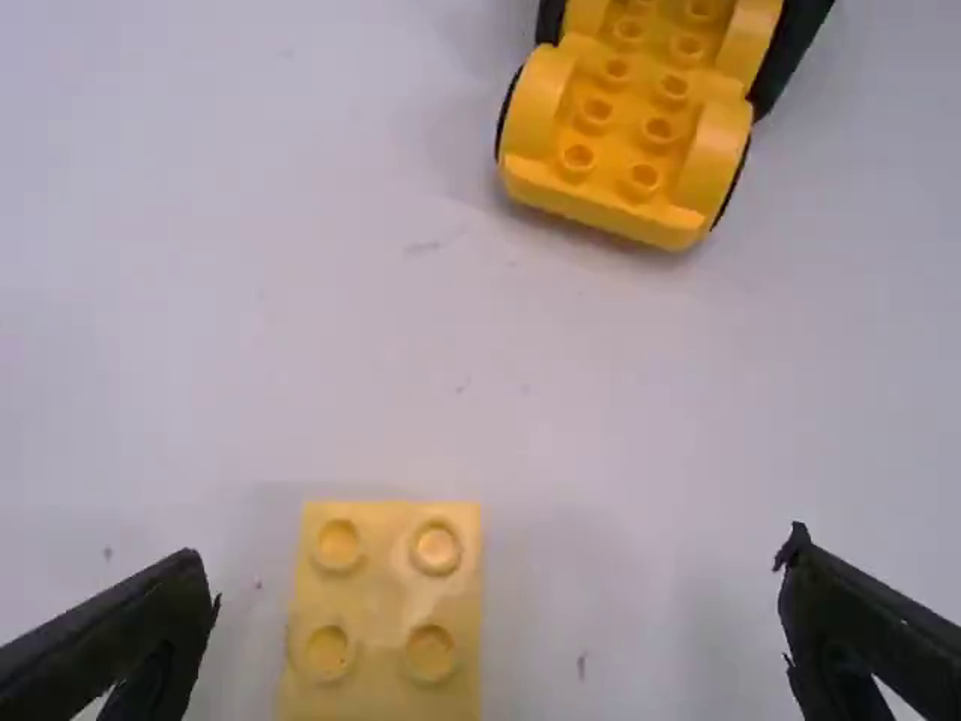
What horizontal-and-vertical displacement aligns the gripper with the small block, in centimetres? A rough figure will do. Use signs: + is right and down.
-2, +0

